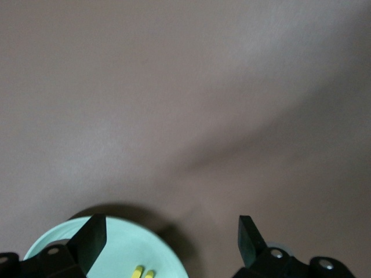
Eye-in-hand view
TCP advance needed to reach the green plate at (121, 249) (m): 0.090
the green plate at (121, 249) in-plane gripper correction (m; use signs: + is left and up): (0.066, -0.073)
